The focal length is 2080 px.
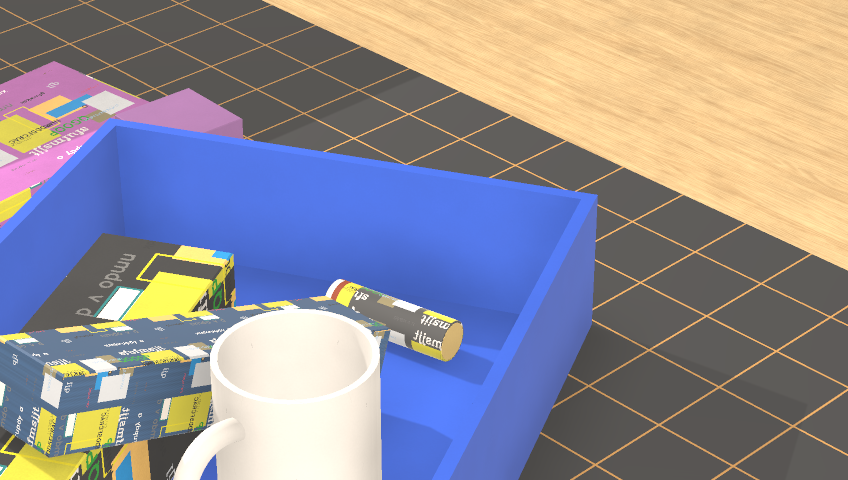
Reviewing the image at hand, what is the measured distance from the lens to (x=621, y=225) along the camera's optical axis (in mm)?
1129

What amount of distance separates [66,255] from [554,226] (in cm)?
24.4

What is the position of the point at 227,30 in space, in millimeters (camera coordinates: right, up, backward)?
(-127, 135, -1343)

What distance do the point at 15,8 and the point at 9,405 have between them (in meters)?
0.593

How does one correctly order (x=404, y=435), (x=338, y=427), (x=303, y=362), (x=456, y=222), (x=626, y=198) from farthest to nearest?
(x=626, y=198) > (x=456, y=222) > (x=404, y=435) > (x=303, y=362) > (x=338, y=427)

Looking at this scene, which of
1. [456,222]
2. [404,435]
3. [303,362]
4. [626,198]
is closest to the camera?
[303,362]

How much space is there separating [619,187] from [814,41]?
6.330 feet

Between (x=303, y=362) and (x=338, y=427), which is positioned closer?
(x=338, y=427)

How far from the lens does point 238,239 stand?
1.081m

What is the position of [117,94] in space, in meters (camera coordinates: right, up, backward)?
(-0.177, 0.084, -1.200)

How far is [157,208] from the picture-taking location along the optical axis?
1088 mm

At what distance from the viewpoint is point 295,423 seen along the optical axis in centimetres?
82.3

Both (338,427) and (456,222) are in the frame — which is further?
(456,222)

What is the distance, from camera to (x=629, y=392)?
995mm

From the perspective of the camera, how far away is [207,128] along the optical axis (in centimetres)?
112.1

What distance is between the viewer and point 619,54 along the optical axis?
9.798 ft

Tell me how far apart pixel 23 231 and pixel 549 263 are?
25.1cm

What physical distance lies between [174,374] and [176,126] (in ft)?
0.964

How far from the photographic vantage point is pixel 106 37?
133.5cm

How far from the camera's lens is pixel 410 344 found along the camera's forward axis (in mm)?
1011

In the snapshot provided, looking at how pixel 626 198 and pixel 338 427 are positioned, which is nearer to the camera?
pixel 338 427

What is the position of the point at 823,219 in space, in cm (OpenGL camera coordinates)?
(49.6, 2.5, -258.3)

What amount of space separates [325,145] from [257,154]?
16.1 cm
